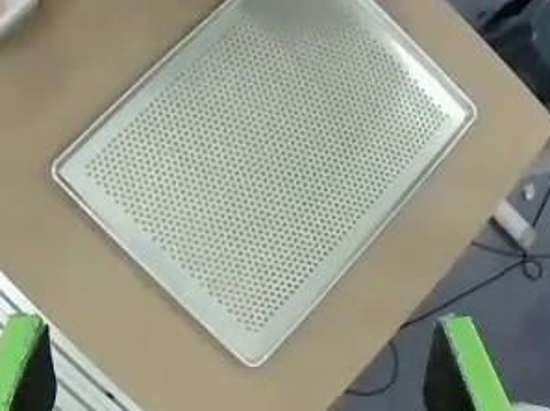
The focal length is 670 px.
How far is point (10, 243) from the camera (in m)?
0.680
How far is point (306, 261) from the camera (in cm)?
72.5
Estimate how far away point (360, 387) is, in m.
1.603
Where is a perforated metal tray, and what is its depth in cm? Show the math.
Location: (250, 165)
Opposite edges: (149, 271), (396, 25)
Size in pixels = √((396 - 149)² + (271 - 25)²) = 349 px
Actual size ≈ 40.4 cm
Distance = focal length · actual size / size in pixels = 670 · 40.4 / 349 = 77.6 cm
